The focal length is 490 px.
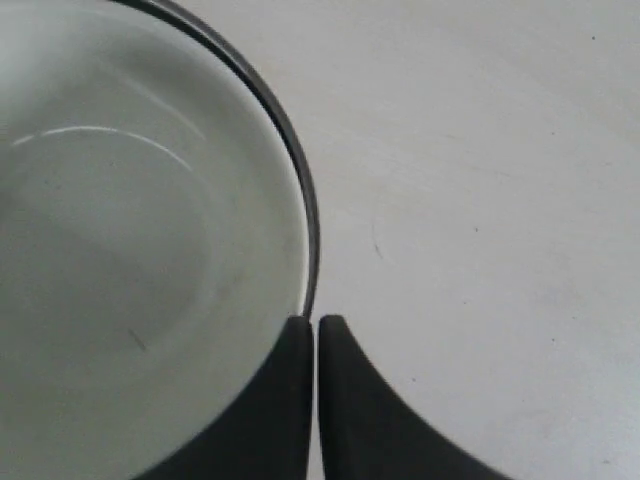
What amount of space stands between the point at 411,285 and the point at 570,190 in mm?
93

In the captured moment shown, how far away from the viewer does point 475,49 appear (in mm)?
234

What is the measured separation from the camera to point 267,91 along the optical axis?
0.20 m

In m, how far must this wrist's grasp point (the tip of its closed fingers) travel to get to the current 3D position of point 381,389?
0.04

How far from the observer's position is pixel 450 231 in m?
0.23

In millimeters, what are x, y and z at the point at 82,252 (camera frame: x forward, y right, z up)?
(190, -90, -12)

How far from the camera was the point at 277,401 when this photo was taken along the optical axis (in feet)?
0.26

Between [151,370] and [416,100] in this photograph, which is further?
[416,100]

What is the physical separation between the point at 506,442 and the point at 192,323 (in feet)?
0.50

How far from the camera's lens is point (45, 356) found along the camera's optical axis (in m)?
0.19

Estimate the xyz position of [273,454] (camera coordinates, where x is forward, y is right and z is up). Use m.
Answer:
(0.064, -0.006, -0.030)

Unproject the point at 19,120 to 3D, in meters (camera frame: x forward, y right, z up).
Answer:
(0.179, -0.108, 0.036)

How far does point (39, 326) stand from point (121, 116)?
0.09 metres

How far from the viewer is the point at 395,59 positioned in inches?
8.89

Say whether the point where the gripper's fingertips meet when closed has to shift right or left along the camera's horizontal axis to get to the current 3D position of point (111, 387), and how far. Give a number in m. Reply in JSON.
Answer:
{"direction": "left", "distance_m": 0.078}

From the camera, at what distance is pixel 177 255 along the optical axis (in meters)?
0.20

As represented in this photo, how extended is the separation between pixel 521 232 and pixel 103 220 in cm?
18.5

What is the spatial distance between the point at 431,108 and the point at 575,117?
0.246 ft

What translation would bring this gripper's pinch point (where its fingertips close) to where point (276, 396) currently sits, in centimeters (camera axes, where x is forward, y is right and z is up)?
(-4.0, -0.6, 0.3)

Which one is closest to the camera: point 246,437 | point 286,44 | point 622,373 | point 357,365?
point 246,437

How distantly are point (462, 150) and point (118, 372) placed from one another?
17.5 centimetres

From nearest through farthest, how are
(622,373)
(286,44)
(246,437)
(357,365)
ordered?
(246,437), (357,365), (286,44), (622,373)

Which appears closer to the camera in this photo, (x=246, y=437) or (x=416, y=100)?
(x=246, y=437)

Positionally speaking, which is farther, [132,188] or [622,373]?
[622,373]

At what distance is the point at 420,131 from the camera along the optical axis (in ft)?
0.75

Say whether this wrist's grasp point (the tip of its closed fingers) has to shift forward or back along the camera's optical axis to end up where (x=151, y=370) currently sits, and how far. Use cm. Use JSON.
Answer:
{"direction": "forward", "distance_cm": 7.0}

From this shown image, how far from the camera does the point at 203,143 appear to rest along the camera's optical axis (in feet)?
0.64
